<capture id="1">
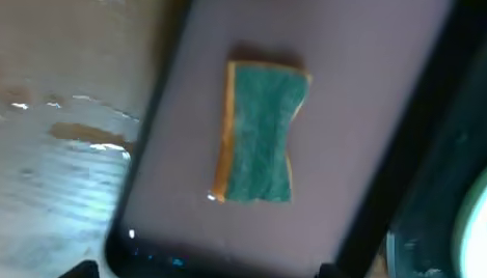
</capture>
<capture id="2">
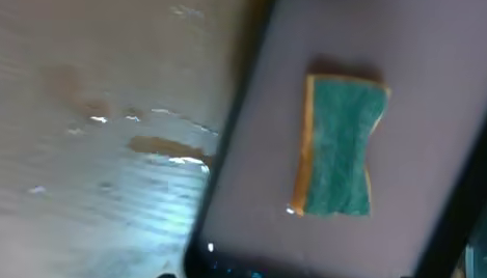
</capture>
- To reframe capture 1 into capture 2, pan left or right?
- Left
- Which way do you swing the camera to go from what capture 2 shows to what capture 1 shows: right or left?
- Right
